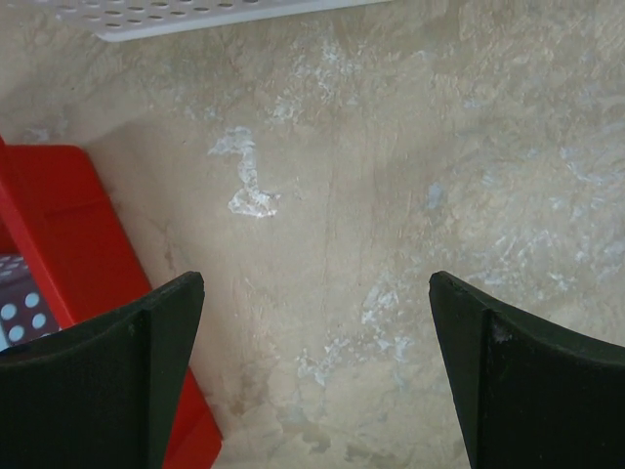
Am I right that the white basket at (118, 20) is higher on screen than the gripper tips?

Yes.

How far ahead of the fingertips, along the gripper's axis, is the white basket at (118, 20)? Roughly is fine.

The along-axis distance from the fingertips to the white basket at (118, 20) works out to 16 centimeters.

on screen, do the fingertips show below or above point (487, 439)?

The fingertips appear above point (487, 439) in the 2D image.

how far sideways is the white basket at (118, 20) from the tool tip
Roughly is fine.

Measured left/right from the fingertips, the white basket at (118, 20) sits 12 centimeters left.

